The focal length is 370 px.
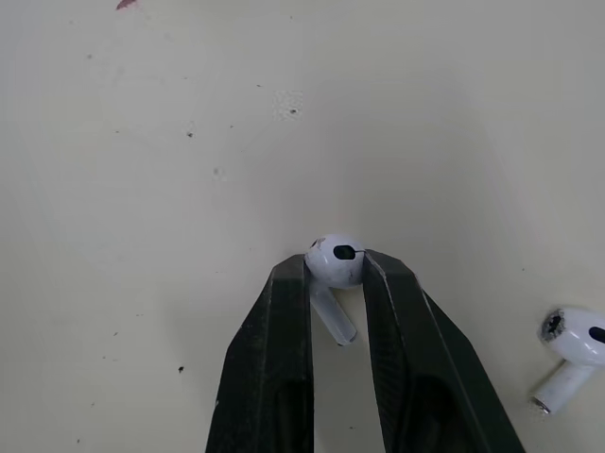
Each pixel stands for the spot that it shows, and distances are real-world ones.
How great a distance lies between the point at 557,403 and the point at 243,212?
109 mm

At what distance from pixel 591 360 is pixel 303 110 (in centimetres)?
11.4

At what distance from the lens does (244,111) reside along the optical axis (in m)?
0.124

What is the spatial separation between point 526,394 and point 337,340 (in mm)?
63

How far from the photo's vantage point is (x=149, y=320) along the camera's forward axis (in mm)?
110

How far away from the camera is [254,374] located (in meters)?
0.062

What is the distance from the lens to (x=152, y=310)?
111mm

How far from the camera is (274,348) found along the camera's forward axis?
65 millimetres

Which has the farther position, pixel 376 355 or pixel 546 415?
pixel 546 415

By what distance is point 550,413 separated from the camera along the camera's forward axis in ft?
0.359

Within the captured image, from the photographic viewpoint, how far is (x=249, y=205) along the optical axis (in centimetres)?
11.9

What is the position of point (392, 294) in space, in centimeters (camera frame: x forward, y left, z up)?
(7.3, -1.8, -1.3)

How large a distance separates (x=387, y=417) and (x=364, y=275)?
0.104 feet

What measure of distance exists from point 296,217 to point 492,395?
7.4cm

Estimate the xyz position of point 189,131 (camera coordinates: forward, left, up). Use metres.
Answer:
(0.124, 0.038, 0.033)

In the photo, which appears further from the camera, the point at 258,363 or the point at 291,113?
the point at 291,113

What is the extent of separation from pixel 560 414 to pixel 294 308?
0.097m

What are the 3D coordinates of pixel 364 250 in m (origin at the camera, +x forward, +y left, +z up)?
(0.096, -0.016, -0.006)

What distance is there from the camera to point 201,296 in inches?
4.39

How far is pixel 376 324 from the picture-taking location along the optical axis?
80 mm

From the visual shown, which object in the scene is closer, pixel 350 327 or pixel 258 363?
pixel 258 363
